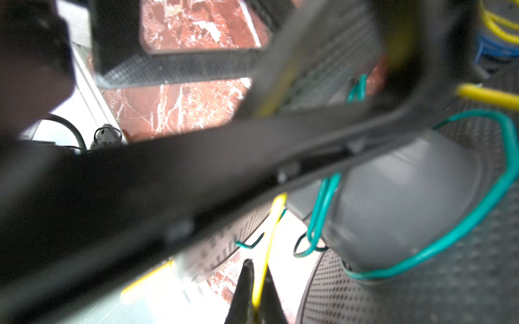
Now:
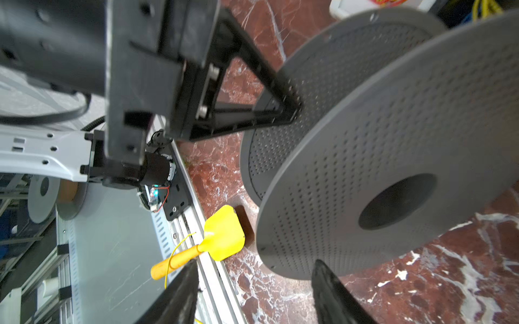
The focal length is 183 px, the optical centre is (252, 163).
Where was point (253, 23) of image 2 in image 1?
out of view
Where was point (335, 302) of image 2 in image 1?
on the gripper
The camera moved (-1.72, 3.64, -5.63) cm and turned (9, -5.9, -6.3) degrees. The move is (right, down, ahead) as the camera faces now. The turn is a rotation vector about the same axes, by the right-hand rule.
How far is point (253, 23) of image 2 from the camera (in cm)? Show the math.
Same point in image 1: out of view, so can't triangulate
Depth by eye ≈ 37.4 cm
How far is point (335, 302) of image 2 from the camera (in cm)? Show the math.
Same point in image 1: it moves with the camera, so can't triangulate
Depth by eye ≈ 6.5 cm
